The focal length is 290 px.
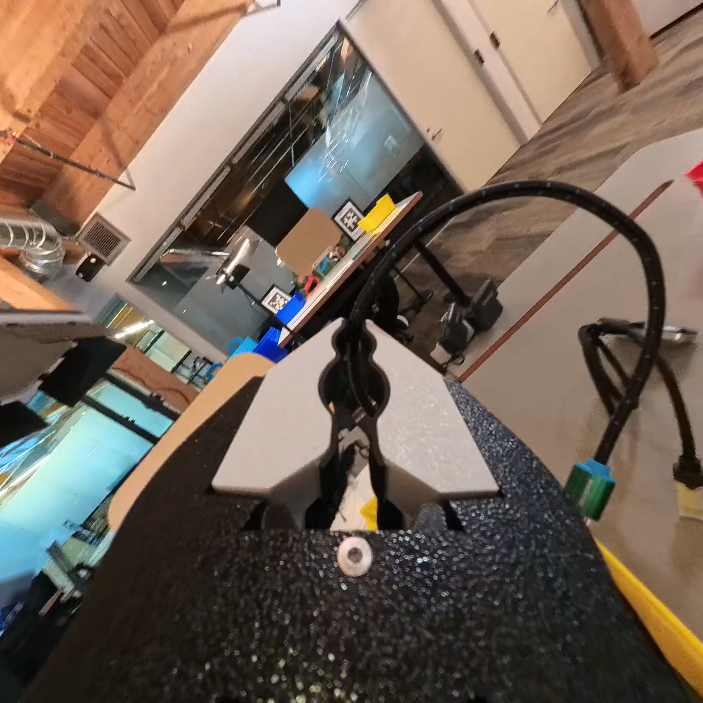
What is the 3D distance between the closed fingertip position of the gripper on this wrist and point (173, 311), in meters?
4.324

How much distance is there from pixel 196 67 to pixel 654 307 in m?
4.358

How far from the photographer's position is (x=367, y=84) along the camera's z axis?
133.26 inches

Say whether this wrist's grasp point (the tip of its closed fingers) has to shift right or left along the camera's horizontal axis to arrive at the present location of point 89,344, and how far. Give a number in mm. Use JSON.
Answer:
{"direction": "left", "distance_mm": 556}

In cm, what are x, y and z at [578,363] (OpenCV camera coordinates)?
(34.8, 1.9, 45.1)

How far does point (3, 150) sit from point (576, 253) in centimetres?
342.1

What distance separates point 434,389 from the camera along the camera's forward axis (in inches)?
3.60

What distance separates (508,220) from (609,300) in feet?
8.788

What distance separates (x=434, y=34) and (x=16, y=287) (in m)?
4.775

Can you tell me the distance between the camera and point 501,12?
10.991ft

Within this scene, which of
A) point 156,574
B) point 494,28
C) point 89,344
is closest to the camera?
point 156,574

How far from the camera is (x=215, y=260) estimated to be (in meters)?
3.851

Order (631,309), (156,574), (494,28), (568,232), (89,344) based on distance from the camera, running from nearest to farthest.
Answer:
(156,574) → (631,309) → (89,344) → (568,232) → (494,28)

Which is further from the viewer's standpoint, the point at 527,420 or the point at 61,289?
the point at 61,289

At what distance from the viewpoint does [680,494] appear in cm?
26.5

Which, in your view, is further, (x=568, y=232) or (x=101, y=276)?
(x=101, y=276)

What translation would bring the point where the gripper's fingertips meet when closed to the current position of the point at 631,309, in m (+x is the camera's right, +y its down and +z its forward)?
(0.424, -0.048, 0.294)

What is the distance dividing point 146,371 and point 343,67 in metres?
3.844

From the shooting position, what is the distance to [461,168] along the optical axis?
12.522 ft

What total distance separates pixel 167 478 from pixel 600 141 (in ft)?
11.580

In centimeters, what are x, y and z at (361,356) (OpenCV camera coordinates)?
(0.4, 0.2, 13.3)

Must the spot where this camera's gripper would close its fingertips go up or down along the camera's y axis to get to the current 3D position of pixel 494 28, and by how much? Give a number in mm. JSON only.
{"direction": "up", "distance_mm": 3686}

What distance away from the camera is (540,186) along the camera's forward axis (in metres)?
0.119

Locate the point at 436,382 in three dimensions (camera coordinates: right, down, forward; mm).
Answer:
(27, 10, 94)

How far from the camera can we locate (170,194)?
3.334m

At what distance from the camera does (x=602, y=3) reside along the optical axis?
2316 millimetres

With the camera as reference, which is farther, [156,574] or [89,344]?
[89,344]
